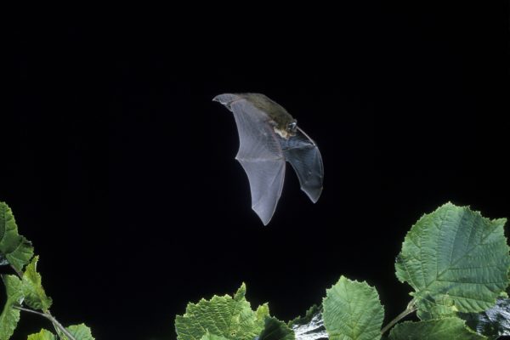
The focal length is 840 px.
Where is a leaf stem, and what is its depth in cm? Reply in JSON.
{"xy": [400, 316], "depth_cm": 57.1}
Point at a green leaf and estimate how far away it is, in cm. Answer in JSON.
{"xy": [35, 287], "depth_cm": 60.7}
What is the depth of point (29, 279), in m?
0.606
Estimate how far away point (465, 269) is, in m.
0.577
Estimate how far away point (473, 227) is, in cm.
57.9
